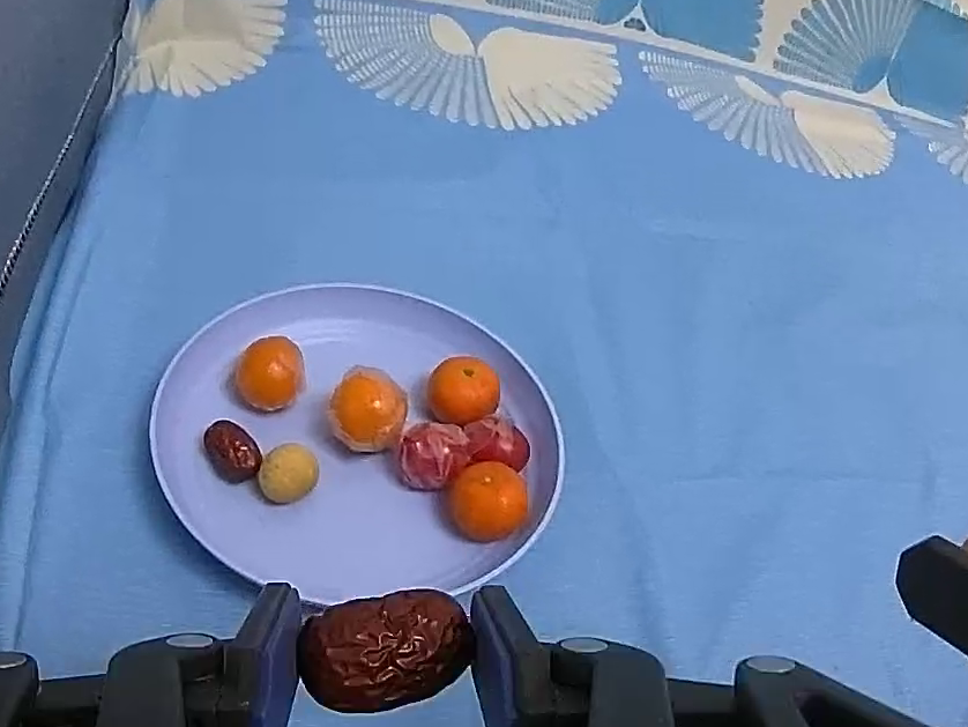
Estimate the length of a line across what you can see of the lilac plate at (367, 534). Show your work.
Physical size ~ 20.1 cm
Opposite edges: (152, 456), (559, 427)
Apparent size = sqrt((559 - 152)**2 + (456 - 427)**2) = 408 px
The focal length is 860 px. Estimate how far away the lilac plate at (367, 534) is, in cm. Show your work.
Depth = focal length * physical size / apparent size = 860 * 20.1 / 408 = 42.4 cm
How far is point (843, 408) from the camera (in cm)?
49.3
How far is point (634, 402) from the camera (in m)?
0.48
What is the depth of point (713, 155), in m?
0.67
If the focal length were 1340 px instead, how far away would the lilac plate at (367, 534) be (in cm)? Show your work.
Depth = focal length * physical size / apparent size = 1340 * 20.1 / 408 = 66.0 cm
